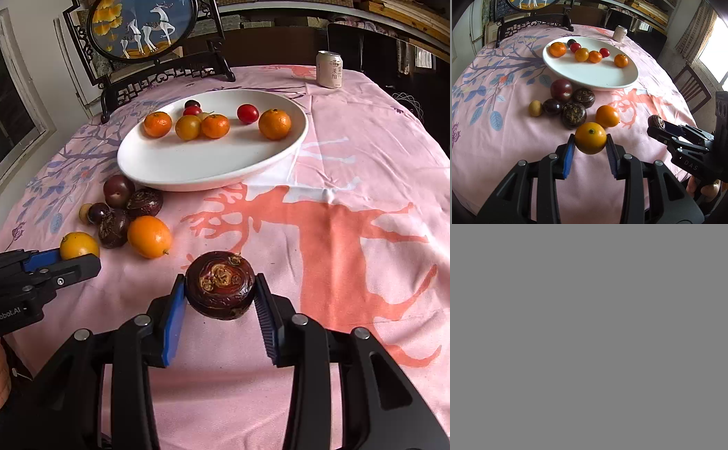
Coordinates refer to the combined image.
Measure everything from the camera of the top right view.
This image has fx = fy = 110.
Could you tell me the width of the yellow-orange citrus fruit at pixel (x=590, y=137) in centimetres? -> 3.3 cm.
How far does the camera sit from the white oval plate at pixel (x=593, y=77) in centimetres? -> 23.1 cm.
distance from the plum at pixel (x=561, y=89) to the yellow-orange citrus fruit at pixel (x=590, y=137) in centimetres? -> 9.6 cm.
For the yellow-orange citrus fruit at pixel (x=590, y=137) and the plum at pixel (x=561, y=89), whose distance to the camera is larger? -> The plum.
